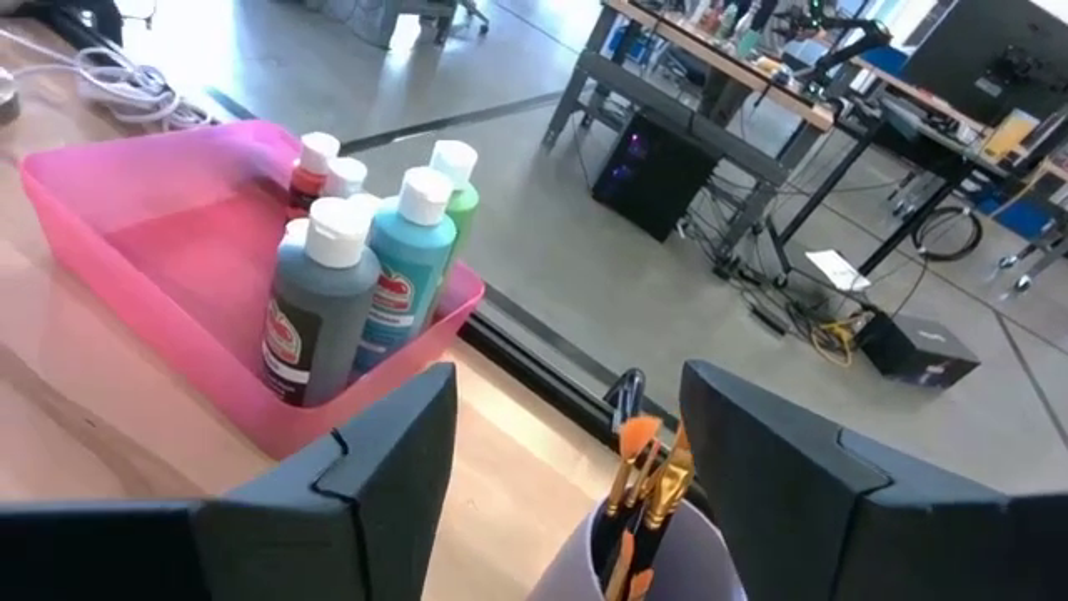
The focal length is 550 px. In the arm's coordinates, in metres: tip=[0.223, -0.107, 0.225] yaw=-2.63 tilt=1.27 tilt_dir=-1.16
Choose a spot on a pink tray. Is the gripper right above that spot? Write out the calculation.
Pink tray: at (161, 209)
Spot straight below the gripper: below the picture
Offset right in the picture ≈ -0.239 m
Offset up in the picture ≈ 0.291 m
Picture right, in the arm's axes = (cos(yaw), sin(yaw)) = (cos(-2.63), sin(-2.63)) = (-0.872, -0.490)
Picture up, in the arm's axes = (-sin(yaw), cos(yaw)) = (0.490, -0.872)
Move = offset right * picture right + offset up * picture up = -0.239 * (-0.872, -0.490) + 0.291 * (0.490, -0.872) = (0.351, -0.137) m
Goal = tip + move = (0.223, -0.107) + (0.351, -0.137) = (0.574, -0.244) m
Length of the move = sqrt(0.351^2 + (-0.137)^2) = 0.377 m
Lined up (within 0.02 m)? 0.377 >= 0.02, so no
